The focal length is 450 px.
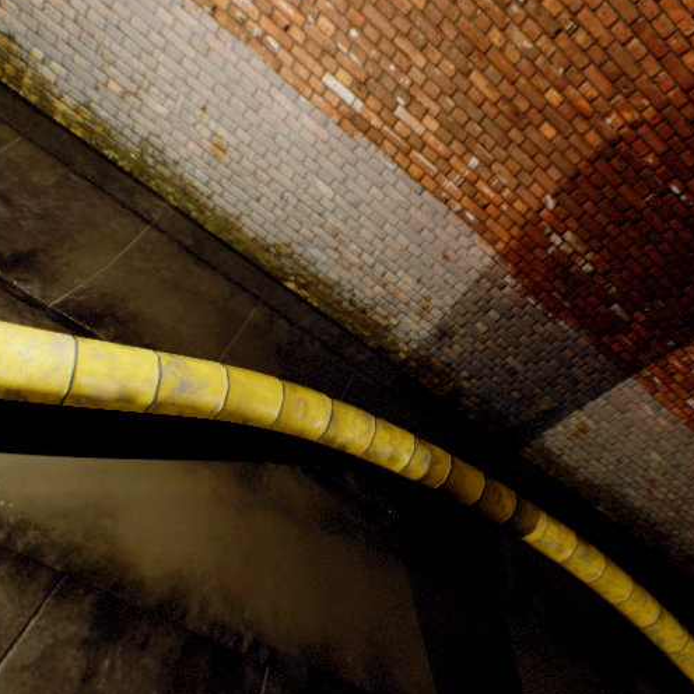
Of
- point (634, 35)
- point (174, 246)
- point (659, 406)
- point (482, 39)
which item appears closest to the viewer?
point (634, 35)

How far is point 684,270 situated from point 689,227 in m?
0.46

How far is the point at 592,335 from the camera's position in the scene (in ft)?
15.2

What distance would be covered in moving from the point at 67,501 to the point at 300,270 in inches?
114

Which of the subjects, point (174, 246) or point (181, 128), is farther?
point (174, 246)

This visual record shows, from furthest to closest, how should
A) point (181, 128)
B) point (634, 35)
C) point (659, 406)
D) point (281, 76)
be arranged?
1. point (659, 406)
2. point (181, 128)
3. point (281, 76)
4. point (634, 35)

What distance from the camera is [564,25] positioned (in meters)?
3.18

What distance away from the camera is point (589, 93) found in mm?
3411

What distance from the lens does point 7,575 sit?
7.29ft

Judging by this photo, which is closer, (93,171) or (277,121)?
(277,121)

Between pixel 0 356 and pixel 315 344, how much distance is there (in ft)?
9.41

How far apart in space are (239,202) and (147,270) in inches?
42.9

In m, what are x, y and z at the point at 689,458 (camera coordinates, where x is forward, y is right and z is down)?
(5.25, 4.19, 1.36)

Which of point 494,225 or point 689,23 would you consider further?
point 494,225

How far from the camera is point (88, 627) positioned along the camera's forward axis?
2.25 m

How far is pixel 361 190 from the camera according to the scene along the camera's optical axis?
4249mm

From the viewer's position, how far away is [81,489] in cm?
285

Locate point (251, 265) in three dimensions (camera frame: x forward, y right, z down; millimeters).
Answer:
(4679, -971, -832)

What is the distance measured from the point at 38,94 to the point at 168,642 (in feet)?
15.2

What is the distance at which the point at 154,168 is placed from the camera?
4.41 meters

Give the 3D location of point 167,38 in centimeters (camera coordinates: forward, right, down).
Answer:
(388, -147, -254)

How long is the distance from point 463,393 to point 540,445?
126 cm

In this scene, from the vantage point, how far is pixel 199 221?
4.62m
